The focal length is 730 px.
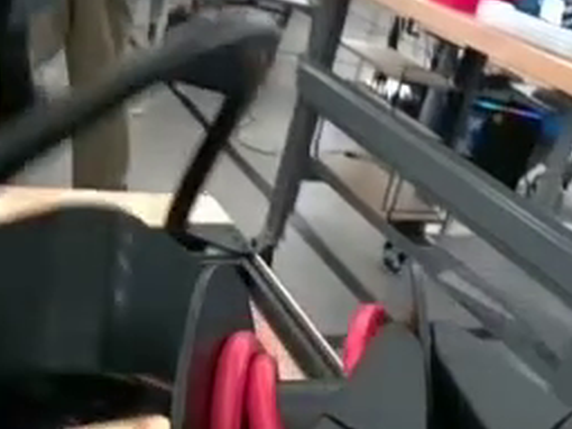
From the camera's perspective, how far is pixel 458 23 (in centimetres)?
146.3

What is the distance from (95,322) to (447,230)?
181.1 centimetres

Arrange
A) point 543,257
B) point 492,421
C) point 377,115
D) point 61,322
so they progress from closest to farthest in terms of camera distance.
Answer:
point 492,421 → point 61,322 → point 543,257 → point 377,115

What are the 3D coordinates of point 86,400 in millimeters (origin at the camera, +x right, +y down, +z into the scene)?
(-39, 36, 144)

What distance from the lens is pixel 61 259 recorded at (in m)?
0.143

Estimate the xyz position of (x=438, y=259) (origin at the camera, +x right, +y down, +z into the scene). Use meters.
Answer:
(0.366, 0.107, 1.706)

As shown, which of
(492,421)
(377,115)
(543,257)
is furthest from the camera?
(377,115)

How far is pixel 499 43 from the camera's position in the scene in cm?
135.7

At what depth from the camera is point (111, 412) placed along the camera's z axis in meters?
0.149

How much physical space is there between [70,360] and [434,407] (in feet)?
0.247

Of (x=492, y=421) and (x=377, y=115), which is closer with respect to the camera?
(x=492, y=421)

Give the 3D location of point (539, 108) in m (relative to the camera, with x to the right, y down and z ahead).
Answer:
(1.180, -0.490, 3.285)

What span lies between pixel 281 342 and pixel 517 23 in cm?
100.0

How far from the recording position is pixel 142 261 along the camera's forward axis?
14.5 centimetres

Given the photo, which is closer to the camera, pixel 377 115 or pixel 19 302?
pixel 19 302

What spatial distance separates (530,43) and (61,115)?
1354mm

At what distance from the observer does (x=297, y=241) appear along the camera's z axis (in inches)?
104.18

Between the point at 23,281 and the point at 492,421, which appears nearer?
the point at 492,421

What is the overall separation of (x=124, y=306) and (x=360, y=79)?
1.949 metres

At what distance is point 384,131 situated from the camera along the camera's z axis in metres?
1.801

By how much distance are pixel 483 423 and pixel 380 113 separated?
1.835m

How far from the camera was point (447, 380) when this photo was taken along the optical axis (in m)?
0.082

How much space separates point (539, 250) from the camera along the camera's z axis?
4.383ft
